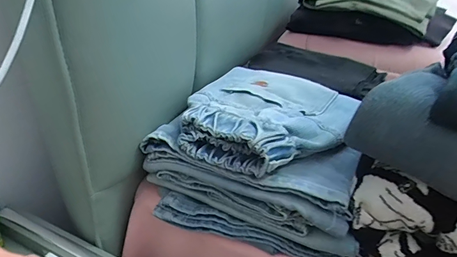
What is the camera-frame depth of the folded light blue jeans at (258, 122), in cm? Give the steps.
Edge pixels: (187, 102), (343, 141)
Real span parallel to the image plane ≈ 20.3 cm
Apparent span = √((343 − 187)² + (141 − 102)²) = 161 px
Focal length ≈ 370 px
Depth = focal length × real span / apparent span = 370 × 20.3 / 161 = 46.7 cm
